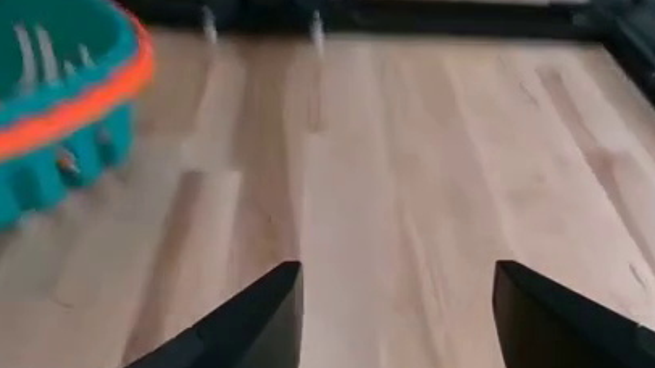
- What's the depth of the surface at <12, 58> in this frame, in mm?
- approximately 411 millimeters
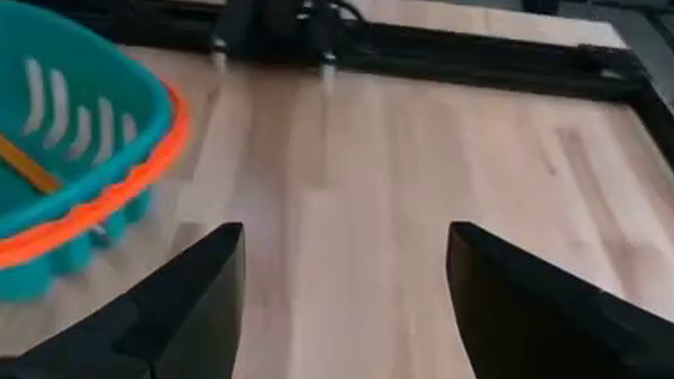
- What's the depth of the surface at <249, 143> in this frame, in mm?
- approximately 452 millimeters
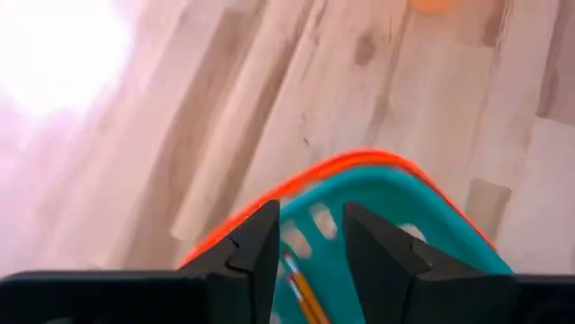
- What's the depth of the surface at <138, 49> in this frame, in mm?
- approximately 301 millimeters
